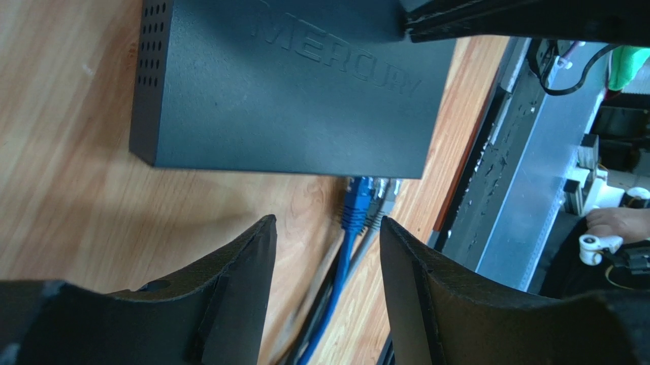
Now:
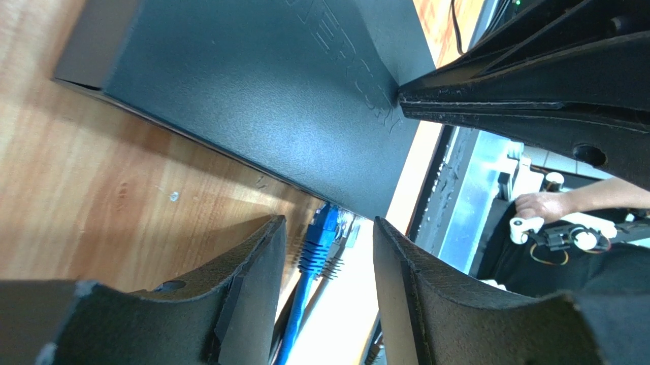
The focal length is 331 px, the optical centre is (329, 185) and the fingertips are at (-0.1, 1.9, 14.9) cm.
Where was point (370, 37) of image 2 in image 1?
out of view
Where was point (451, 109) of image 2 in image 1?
[454, 17]
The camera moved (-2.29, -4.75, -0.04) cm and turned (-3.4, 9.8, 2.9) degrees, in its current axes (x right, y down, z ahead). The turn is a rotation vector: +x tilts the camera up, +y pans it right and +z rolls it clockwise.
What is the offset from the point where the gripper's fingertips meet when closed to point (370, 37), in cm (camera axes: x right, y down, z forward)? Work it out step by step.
Match in image 1: out of view, so can't triangulate
Depth by eye: about 13.4 cm
Right of the camera = (x - centre x) * depth / focal length = (370 - 329) * 13.4 / 331 = 1.7 cm
Down from the camera = (y - centre y) * depth / focal length = (37 - 185) * 13.4 / 331 = -6.0 cm
Offset = (right, down, depth) - fingertips = (1.7, -6.0, 13.4) - (-0.1, 1.9, 14.9) = (1.8, -7.9, -1.5) cm
Between the fingers? no
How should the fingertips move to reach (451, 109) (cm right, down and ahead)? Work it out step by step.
Match in image 1: (454, 17)
Lens distortion: small
Without the rotation = (454, 17) rotated by (3.4, -9.8, -2.9) degrees = (387, -5)
Parallax in y = -5 - 109 = -114 px
Pixels from centre = -5 - 185 = -190 px
Depth = (focal length * move down - pixels from centre * move ahead) / parallax = (331 * (-4.75) - (-190) * (-0.04)) / (-114) = (-1572.25 - 7.6) / (-114) = -1579.85 / (-114) = 13.9 cm
Right of the camera = (x - centre x) * depth / focal length = (451 - 329) * 13.9 / 331 = 5.1 cm
Down from the camera = (y - centre y) * depth / focal length = (109 - 185) * 13.9 / 331 = -3.2 cm
Offset = (right, down, depth) - fingertips = (5.1, -3.2, 13.9) - (-0.1, 1.9, 14.9) = (5.2, -5.1, -1.0) cm
Between the fingers? no
